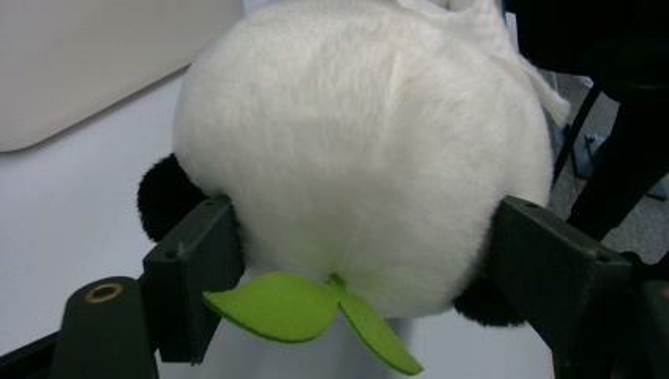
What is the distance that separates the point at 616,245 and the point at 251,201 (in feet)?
4.297

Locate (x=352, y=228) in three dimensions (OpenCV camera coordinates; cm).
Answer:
(0.5, 1.0, 8.7)

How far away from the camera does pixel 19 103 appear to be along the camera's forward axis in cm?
21.4

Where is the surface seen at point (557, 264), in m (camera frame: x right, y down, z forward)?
(0.047, 0.016, 0.072)

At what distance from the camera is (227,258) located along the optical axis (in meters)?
0.087

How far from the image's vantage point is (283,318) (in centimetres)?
7.1

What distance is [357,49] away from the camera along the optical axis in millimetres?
87

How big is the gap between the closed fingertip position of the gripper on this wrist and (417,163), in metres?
0.025

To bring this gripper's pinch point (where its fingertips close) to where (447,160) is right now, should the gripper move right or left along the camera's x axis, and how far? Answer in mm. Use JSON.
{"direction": "right", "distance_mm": 22}

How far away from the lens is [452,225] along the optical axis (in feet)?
0.288

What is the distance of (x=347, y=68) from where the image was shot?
3.36 inches

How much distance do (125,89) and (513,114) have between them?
0.278 metres

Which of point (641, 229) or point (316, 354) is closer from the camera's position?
point (316, 354)

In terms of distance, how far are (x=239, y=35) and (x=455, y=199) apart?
0.073 meters

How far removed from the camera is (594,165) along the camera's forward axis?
121.6cm

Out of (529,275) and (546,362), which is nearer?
(529,275)

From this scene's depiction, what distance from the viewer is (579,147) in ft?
4.151

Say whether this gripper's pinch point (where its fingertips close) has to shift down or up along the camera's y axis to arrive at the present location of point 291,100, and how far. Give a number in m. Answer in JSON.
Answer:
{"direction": "up", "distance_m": 0.033}

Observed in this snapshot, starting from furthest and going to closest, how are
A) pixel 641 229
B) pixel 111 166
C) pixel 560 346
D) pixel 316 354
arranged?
pixel 641 229, pixel 111 166, pixel 316 354, pixel 560 346

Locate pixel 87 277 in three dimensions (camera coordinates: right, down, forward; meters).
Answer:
(-0.139, 0.049, 0.191)

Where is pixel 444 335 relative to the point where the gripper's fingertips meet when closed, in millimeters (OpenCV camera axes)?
(51, 73, 75)

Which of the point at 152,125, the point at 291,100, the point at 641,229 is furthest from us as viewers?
the point at 641,229

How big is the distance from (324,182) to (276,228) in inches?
0.77

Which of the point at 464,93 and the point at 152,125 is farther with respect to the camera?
the point at 152,125

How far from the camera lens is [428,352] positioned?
7.16 inches

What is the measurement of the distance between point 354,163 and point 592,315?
6.3 cm

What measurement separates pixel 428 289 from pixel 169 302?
0.064 m
